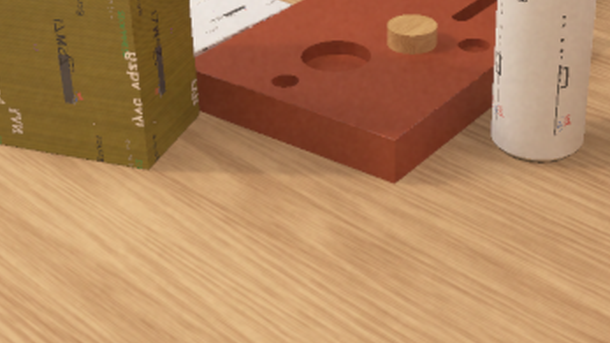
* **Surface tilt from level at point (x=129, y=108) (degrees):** 90 deg
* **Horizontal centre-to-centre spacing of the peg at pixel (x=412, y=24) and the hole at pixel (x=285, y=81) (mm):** 91 mm
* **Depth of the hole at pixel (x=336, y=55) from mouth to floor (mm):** 9 mm
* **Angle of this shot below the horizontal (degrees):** 32 deg
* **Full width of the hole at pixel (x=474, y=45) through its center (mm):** 20 mm
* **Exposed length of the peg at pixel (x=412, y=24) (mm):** 13 mm
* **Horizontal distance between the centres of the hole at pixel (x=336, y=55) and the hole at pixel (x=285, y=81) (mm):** 44 mm
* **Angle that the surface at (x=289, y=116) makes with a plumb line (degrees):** 0 deg
